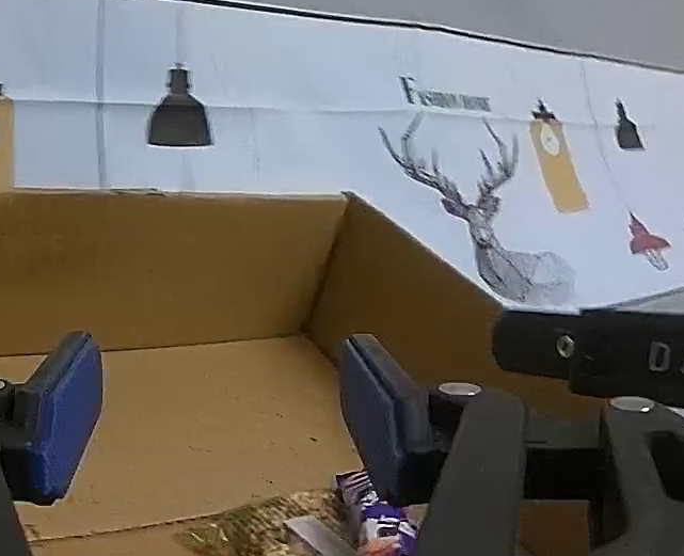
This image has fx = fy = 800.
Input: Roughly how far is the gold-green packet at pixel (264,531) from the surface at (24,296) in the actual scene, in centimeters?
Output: It's about 18.0 centimeters.
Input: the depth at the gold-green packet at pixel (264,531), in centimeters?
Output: About 32.7 centimeters.
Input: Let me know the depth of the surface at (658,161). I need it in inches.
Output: About 38.7 inches from the camera.
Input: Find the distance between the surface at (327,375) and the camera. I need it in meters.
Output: Maybe 0.493 meters.
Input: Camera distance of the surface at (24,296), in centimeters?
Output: 39.5 centimeters, roughly.
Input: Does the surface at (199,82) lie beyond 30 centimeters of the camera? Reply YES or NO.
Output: YES
